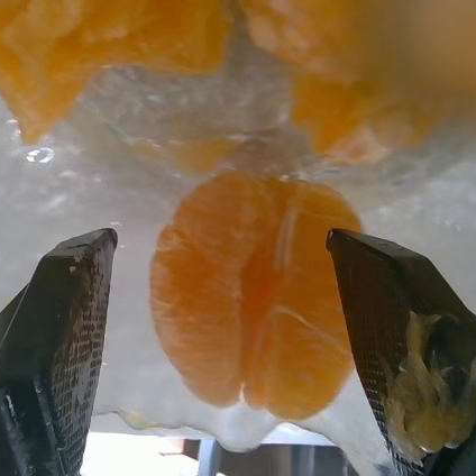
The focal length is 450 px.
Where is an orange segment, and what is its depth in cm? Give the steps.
Position in the image: (246, 310)
Edges: (246, 401), (259, 179)
Size in the image = √((259 - 246)² + (401 - 179)²) = 222 px
Real size ≈ 5.4 cm
Depth = focal length · real size / size in the image = 450 · 5.4 / 222 = 10.9 cm
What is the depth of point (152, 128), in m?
0.103
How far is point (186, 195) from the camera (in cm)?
11.2
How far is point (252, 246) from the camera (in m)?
0.101
